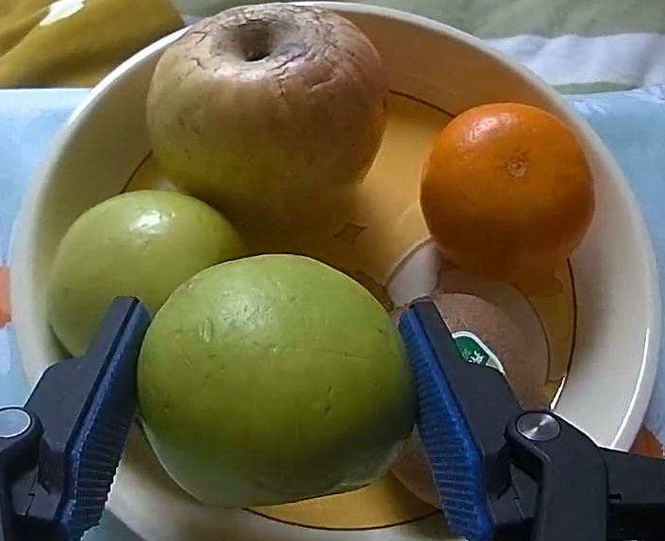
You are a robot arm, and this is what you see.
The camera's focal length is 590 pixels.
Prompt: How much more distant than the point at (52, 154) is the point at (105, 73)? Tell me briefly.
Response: The point at (105, 73) sits deeper in the scene than the point at (52, 154), by 27.5 centimeters.

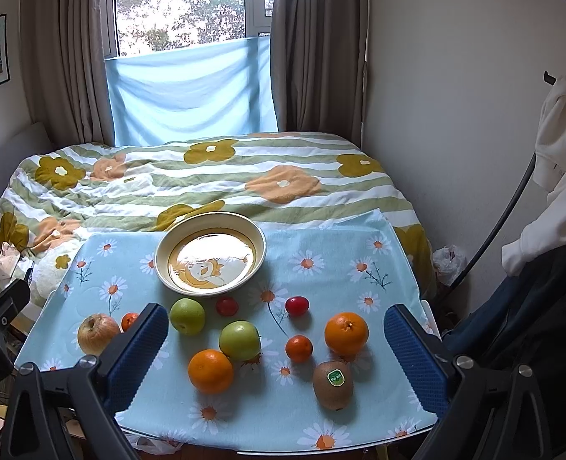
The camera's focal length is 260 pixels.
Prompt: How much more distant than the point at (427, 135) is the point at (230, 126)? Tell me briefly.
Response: The point at (230, 126) sits deeper in the scene than the point at (427, 135), by 68.6 centimeters.

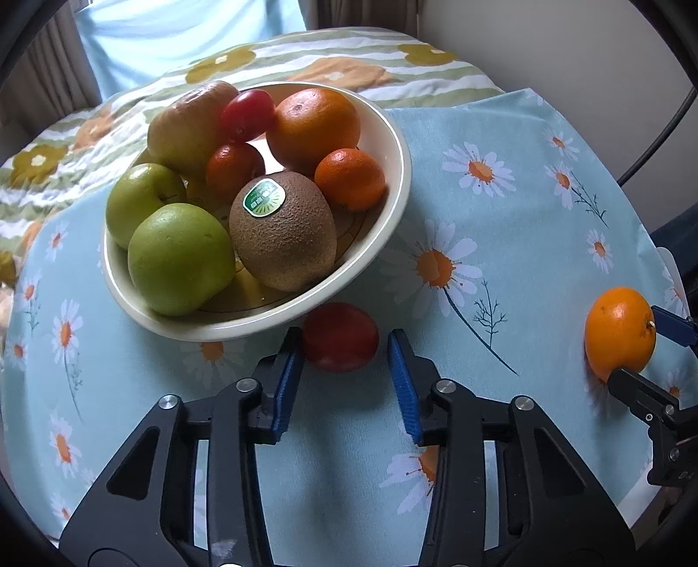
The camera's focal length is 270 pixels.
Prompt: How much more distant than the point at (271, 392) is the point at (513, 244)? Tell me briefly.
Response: The point at (513, 244) sits deeper in the scene than the point at (271, 392), by 7.5 centimeters.

